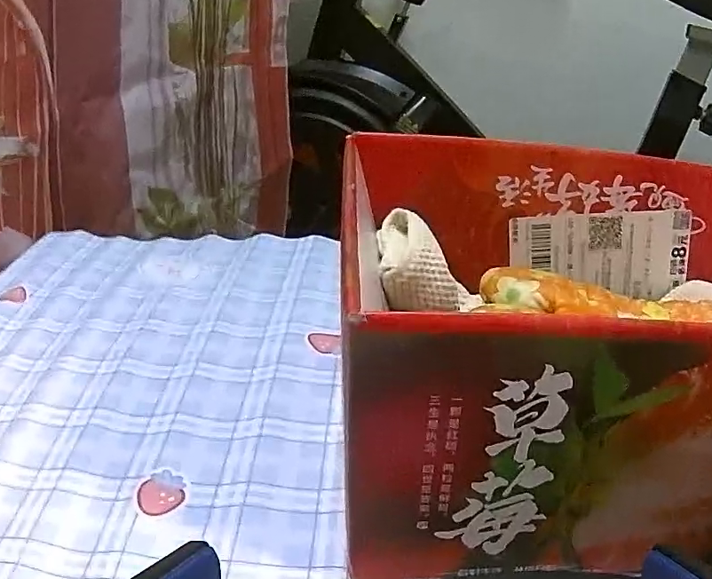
what depth is the checked tablecloth at x=90, y=392 at
A) 8.0 inches B) 14.9 inches
-> B
what depth is the strawberry box at x=665, y=325 at
A) 16.5 inches B) 3.8 inches C) 7.9 inches D) 1.8 inches
-> C
what depth is the cream cloth at x=415, y=265 at
A) 24.7 inches B) 13.3 inches
-> B
